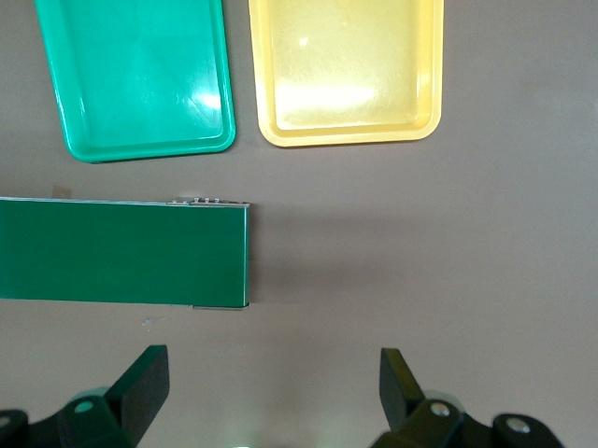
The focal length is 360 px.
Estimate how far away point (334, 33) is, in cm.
51.8
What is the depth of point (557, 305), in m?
0.604
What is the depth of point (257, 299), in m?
0.600
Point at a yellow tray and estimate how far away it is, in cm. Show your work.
Pixel: (346, 70)
Endpoints: (254, 73), (442, 73)
Size in pixels = 442 − 254 = 188 px
Real size ≈ 26.7 cm
Distance = focal length × real size / size in pixels = 360 × 26.7 / 188 = 51.1 cm
